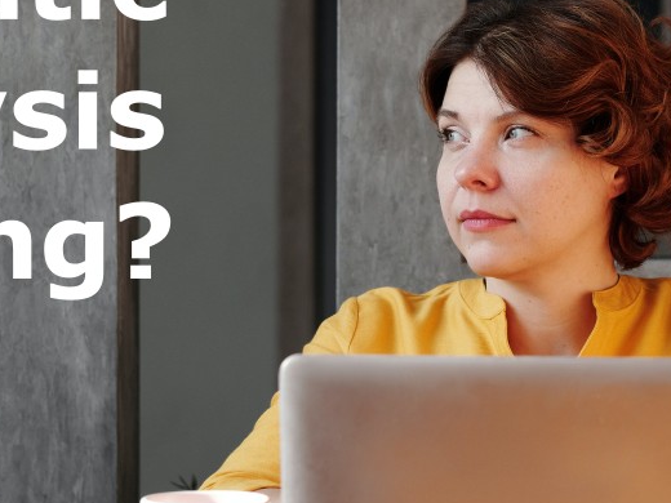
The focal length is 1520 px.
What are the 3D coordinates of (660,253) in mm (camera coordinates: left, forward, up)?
(-569, 2638, -3)

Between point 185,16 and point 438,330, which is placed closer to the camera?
point 438,330

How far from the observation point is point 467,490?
3.70 ft

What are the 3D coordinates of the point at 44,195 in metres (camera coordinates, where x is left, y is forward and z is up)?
(0.45, 2.36, 0.09)

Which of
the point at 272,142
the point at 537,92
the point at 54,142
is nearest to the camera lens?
the point at 537,92

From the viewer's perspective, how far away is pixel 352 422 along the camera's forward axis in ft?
3.74

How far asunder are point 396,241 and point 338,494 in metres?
1.30

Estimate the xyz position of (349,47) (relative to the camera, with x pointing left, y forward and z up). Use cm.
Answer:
(-2, 242, 32)

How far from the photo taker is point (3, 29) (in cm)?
237

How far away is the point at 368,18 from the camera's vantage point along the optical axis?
2.42 meters

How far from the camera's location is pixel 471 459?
1.13 metres

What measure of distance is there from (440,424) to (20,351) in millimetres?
1369

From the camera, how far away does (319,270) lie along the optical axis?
4.98 metres

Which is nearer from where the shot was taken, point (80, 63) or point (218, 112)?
point (80, 63)

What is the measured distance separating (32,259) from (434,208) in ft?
2.06

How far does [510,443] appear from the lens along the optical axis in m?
1.12

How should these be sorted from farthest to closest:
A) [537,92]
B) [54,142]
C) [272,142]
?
[272,142] → [54,142] → [537,92]

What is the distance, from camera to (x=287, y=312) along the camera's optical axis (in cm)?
492

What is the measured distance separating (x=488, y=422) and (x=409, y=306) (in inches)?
37.0

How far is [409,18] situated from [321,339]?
644mm

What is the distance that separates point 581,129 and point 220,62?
3.05m

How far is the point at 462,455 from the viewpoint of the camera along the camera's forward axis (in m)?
1.13

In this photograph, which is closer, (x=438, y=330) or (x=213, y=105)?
(x=438, y=330)
